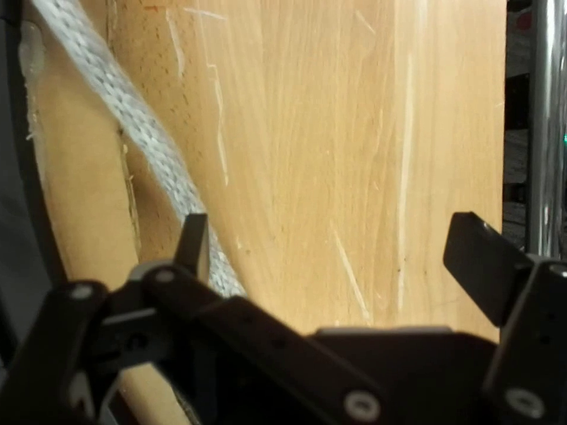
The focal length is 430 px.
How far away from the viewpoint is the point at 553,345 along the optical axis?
0.085m

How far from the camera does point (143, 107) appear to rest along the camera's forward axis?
235 millimetres

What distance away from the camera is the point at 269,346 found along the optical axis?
0.082 meters

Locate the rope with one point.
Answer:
(139, 127)

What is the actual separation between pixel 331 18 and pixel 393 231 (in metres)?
0.149

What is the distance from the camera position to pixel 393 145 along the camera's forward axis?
30.1 cm

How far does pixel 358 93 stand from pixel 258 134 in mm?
72

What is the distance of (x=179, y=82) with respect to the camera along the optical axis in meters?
0.282

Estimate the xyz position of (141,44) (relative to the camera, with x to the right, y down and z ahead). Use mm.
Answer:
(-92, -109, 277)

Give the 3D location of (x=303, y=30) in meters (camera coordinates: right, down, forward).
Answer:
(0.013, -0.119, 0.285)

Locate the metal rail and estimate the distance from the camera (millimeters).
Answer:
[549, 130], 337 millimeters

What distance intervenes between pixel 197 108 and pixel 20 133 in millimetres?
110

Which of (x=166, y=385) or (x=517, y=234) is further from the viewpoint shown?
(x=517, y=234)

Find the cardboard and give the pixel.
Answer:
(85,183)

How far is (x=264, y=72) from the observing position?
0.287 meters

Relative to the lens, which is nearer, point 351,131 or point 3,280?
point 3,280

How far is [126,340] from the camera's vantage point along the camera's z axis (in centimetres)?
10.9

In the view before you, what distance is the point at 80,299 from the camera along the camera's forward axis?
9.8 centimetres

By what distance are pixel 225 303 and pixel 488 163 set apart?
0.271 meters
